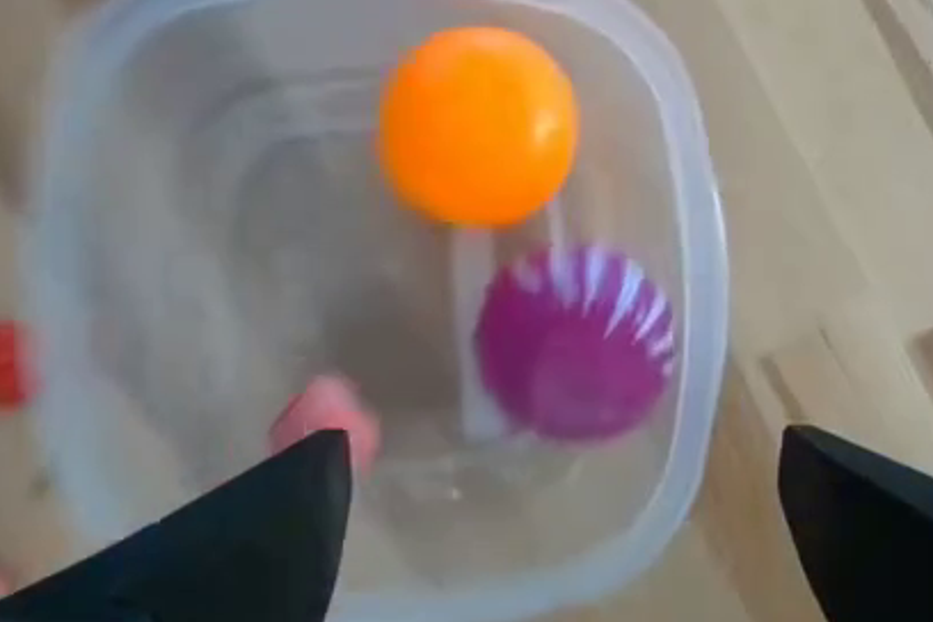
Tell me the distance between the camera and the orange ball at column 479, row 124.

Roughly 180 millimeters from the viewpoint.

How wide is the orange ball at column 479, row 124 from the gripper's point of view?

It's about 49 millimeters across.

